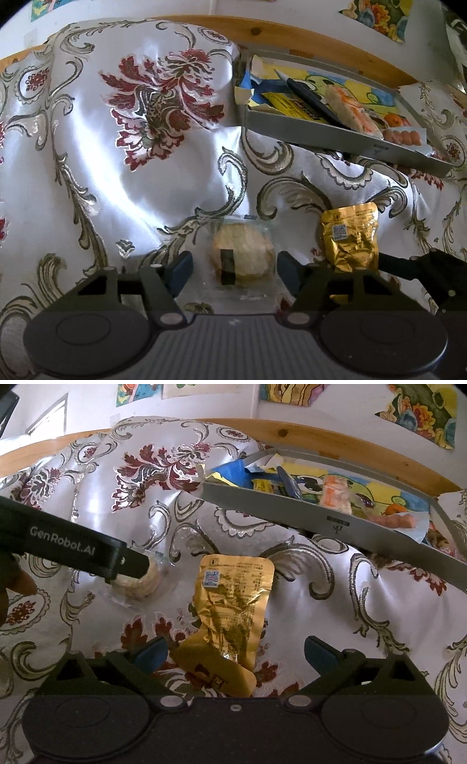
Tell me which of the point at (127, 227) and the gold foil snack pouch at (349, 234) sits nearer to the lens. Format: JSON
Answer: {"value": "point at (127, 227)"}
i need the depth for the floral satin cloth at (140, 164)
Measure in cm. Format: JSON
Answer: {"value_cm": 16.9}
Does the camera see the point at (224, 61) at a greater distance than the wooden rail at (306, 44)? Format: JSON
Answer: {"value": false}
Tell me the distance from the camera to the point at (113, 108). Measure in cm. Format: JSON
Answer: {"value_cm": 16.0}
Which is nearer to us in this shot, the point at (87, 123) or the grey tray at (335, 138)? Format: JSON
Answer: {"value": "point at (87, 123)"}
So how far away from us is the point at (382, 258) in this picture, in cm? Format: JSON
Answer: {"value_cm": 16.5}
